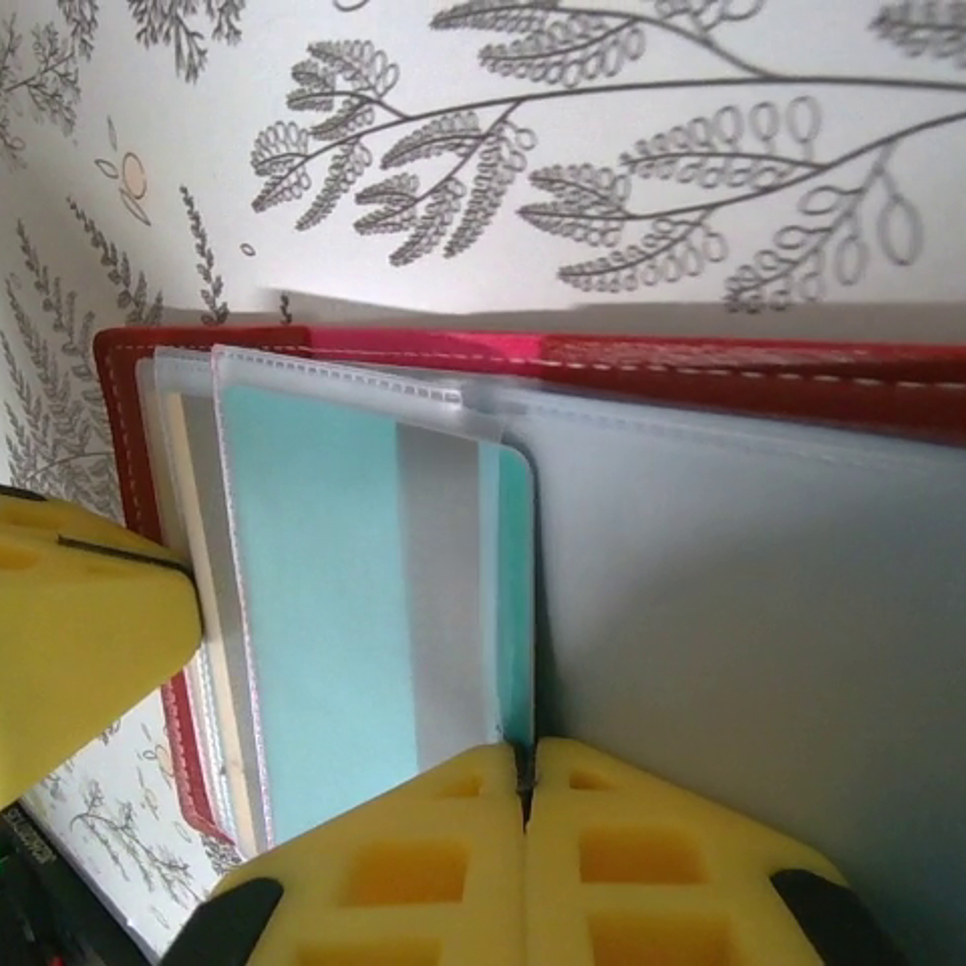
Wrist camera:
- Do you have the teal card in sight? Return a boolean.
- true
